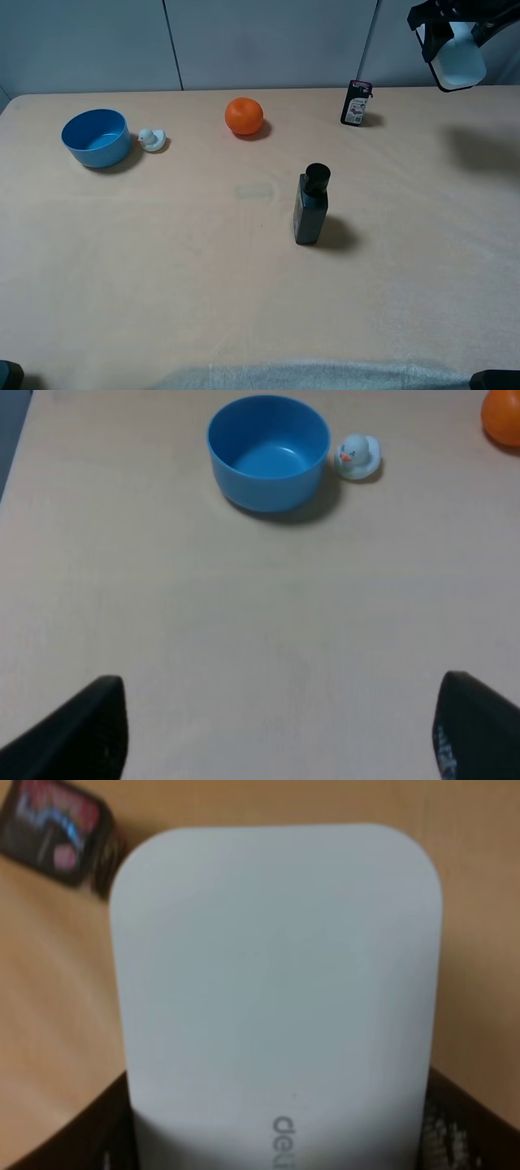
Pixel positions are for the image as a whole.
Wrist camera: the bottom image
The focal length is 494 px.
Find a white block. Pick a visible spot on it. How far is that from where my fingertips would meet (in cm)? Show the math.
Where the fingertips would meet: at (271, 1098), depth: about 12.0 cm
White block: at (277, 1000), depth: about 9.5 cm
Forward = object depth - fingertip depth = 9.5 - 12.0 = -2.5 cm
Right of the fingertips: about 0.0 cm
Down from the fingertips: about -2.5 cm
Total distance = sqrt(forward^2 + right^2 + down^2) = sqrt((-2.5)^2 + 0.0^2 + (-2.5)^2) = 3.5 cm
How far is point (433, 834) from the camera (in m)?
0.334
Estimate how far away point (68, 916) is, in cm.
30.0
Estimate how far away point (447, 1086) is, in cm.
11.5
